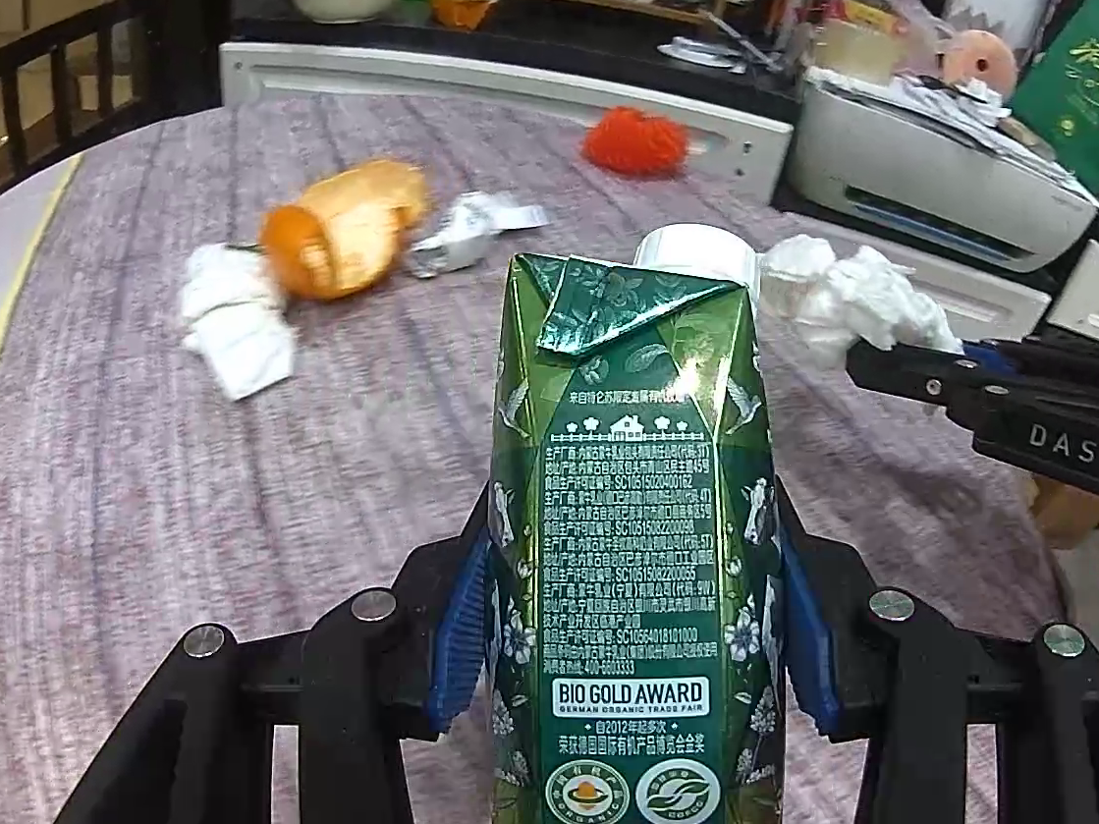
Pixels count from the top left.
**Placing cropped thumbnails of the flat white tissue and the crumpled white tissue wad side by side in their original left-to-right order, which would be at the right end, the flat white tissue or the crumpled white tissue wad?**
the crumpled white tissue wad

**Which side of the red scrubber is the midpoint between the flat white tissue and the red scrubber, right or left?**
left

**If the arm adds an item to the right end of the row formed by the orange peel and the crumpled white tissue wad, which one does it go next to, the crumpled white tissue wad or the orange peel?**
the crumpled white tissue wad

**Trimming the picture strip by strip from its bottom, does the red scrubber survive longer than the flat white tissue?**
yes

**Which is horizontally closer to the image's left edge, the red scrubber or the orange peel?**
the orange peel

